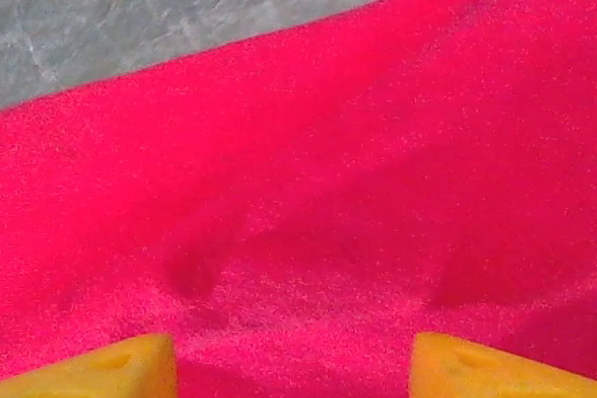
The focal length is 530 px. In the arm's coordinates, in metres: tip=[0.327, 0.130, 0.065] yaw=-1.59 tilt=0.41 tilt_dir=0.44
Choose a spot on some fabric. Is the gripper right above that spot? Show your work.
Fabric: at (478, 156)
Spot straight below the gripper: (322, 288)
Offset right in the image ≈ 0.036 m
Offset up in the image ≈ 0.033 m
Image right, in the arm's axes = (cos(yaw), sin(yaw)) = (cos(-1.59), sin(-1.59)) = (-0.019, -1.000)
Image up, in the arm's axes = (-sin(yaw), cos(yaw)) = (1.000, -0.019)
Move = offset right · image right + offset up · image up = 0.036 · (-0.019, -1.000) + 0.033 · (1.000, -0.019) = (0.032, -0.037) m
New position = tip + move = (0.327, 0.130) + (0.032, -0.037) = (0.359, 0.093) m
Distance to move = √(0.032² + (-0.037)²) = 0.049 m
Lined up (within 0.02 m)? 0.049 ≥ 0.02, so no
